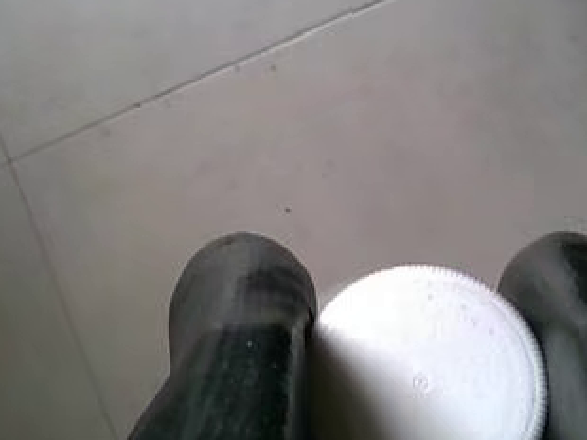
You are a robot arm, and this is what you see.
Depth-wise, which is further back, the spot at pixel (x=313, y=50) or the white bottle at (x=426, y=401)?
spot at pixel (x=313, y=50)

